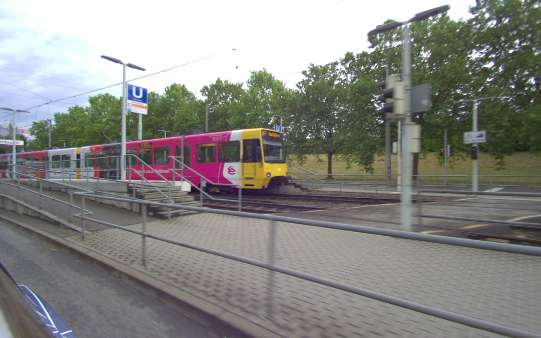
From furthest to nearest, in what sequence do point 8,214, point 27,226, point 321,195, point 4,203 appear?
1. point 321,195
2. point 4,203
3. point 8,214
4. point 27,226

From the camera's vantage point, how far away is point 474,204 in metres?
9.89

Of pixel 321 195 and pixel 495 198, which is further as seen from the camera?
pixel 321 195

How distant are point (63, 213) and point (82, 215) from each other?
607mm

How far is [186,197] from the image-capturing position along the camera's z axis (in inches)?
367

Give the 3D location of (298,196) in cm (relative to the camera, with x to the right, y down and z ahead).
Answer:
(171, 144, 1490)

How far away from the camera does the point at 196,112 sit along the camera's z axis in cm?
4713

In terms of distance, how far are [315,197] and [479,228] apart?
8.64 meters

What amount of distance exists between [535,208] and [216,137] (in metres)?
13.2

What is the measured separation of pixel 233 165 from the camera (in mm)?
14767

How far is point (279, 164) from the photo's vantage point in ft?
49.0

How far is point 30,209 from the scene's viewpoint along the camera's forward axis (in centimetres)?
838

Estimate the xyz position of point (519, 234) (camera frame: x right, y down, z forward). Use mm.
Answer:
(5576, 1417, 6191)

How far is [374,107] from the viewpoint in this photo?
2827 cm

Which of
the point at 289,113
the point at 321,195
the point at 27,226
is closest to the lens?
the point at 27,226

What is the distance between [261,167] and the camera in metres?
14.0

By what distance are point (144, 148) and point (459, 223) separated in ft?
58.5

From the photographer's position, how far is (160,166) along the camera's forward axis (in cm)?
1807

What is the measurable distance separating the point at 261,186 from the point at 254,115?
79.9ft

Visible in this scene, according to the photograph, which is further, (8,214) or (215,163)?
(215,163)

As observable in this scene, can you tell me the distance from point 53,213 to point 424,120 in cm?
2614

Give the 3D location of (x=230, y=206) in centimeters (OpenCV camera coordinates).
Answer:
(-152, 162, 1212)

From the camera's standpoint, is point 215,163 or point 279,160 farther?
point 215,163
